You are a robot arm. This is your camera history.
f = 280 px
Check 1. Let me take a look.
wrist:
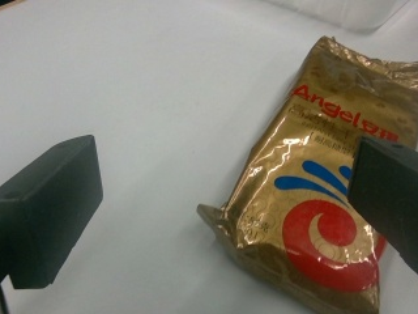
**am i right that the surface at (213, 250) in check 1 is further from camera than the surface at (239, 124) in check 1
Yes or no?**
No.

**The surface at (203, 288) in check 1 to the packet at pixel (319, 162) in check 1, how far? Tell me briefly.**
About 3.6 inches, straight-line.

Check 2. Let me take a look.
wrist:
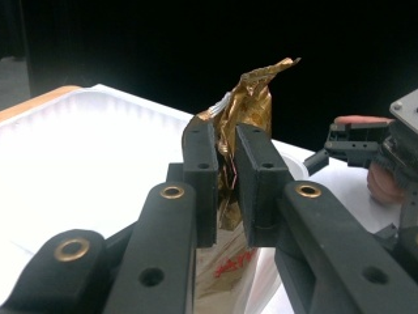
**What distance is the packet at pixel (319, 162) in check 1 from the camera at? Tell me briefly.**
Looks like 6.2 inches.

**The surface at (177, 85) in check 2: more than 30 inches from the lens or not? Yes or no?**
Yes.

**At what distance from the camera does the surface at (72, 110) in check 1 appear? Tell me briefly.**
Roughly 9.1 inches.

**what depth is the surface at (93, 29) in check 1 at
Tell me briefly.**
The depth is 12.1 inches.

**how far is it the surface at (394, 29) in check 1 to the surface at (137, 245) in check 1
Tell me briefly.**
Just about 11.6 inches.

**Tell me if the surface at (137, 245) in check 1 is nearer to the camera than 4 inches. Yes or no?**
No.

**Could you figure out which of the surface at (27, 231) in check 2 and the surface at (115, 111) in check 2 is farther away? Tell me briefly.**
The surface at (115, 111) in check 2 is further.

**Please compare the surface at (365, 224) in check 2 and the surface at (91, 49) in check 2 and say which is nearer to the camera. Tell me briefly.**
It looks like the surface at (365, 224) in check 2 is nearer.

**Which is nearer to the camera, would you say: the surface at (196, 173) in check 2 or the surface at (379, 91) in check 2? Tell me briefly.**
I'd say the surface at (196, 173) in check 2.

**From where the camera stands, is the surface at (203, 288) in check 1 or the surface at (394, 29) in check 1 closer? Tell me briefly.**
Closer: the surface at (203, 288) in check 1

